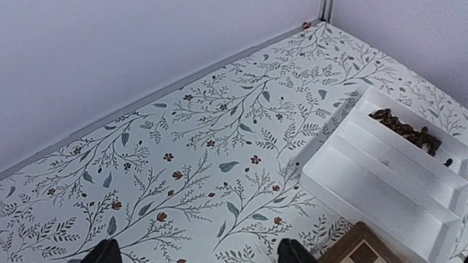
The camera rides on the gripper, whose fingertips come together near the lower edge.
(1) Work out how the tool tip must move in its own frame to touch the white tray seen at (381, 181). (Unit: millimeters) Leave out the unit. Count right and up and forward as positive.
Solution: 293, -181, 236
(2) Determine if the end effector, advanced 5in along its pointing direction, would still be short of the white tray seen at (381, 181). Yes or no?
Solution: Yes.
